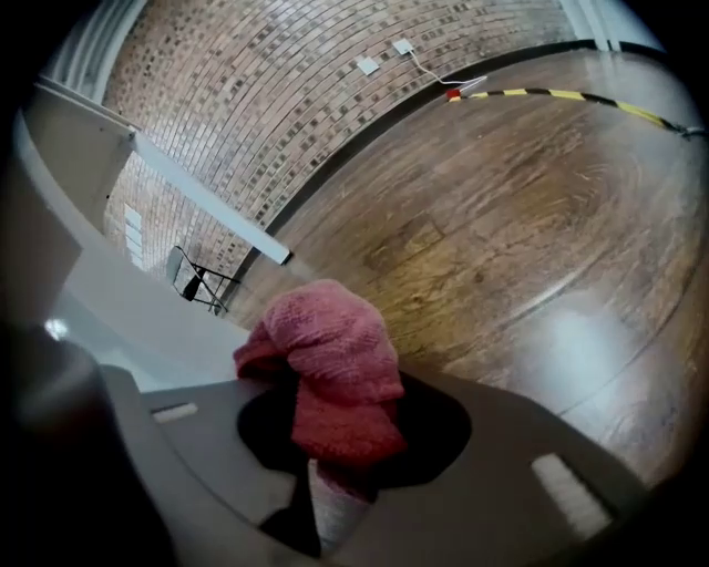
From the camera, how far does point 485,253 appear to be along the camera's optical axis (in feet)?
0.396

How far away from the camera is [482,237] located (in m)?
0.129

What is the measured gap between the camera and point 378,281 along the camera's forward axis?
0.197 metres

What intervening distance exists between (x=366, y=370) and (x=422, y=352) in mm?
74

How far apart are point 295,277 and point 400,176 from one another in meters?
0.331

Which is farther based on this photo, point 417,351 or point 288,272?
point 288,272

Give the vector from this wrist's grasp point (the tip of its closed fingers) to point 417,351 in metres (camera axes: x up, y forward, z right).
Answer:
(-0.004, 0.017, 0.054)

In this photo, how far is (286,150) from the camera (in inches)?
34.10

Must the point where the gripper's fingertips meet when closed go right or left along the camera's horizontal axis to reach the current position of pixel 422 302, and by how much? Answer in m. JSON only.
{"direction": "right", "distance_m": 0.065}

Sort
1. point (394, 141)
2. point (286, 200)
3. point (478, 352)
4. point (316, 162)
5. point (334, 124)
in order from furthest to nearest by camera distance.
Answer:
point (286, 200) → point (316, 162) → point (334, 124) → point (394, 141) → point (478, 352)

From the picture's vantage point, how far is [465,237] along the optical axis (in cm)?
14.2

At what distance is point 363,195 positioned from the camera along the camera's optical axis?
1.277 feet

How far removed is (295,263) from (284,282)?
6.6 centimetres

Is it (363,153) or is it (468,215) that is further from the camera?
(363,153)

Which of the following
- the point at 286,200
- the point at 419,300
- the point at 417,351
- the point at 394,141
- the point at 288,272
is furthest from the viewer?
the point at 286,200

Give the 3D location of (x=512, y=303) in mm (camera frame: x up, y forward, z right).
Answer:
(-17, 90, 105)

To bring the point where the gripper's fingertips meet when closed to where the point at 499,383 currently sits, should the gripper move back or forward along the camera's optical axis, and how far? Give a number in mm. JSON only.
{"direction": "back", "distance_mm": 34}

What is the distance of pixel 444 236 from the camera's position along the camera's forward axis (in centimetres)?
16.2

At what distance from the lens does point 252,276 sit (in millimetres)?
1009

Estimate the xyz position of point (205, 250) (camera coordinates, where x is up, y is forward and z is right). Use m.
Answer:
(0.293, 1.335, -1.543)

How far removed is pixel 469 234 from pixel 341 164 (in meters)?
1.114

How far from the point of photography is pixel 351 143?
87.7cm

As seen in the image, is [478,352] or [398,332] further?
[398,332]

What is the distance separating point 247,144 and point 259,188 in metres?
0.321

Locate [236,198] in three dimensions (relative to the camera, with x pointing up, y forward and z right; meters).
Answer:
(0.622, 1.046, -0.934)

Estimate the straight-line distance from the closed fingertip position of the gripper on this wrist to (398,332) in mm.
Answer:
57
